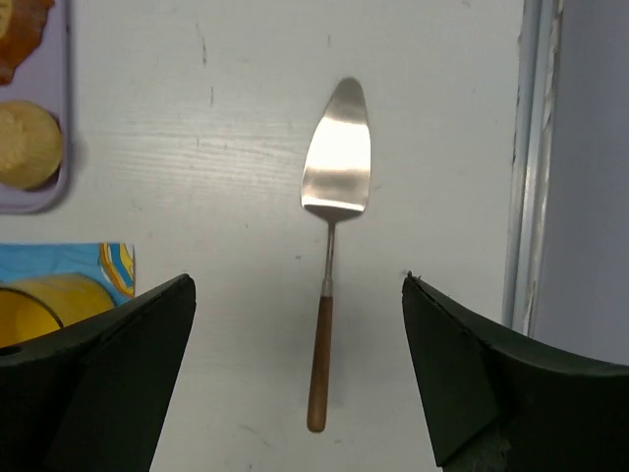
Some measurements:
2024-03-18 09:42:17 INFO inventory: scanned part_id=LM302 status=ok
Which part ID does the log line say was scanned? The scanned part ID is LM302.
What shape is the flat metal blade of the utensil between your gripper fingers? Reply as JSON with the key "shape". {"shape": "tapered, like a rounded triangle or teardrop"}
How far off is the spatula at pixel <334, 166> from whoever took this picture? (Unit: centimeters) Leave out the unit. 33.5
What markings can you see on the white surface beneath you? The white surface has small dark scratches and scuff marks.
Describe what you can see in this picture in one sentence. A cake server with a metal blade and a wooden handle lies on a worn white surface between two dark gripper fingers, with a purple tray holding food-like items, a blue patterned item and a yellow cup-like object at the left.
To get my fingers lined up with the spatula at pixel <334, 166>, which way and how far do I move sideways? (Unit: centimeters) right: 2.2
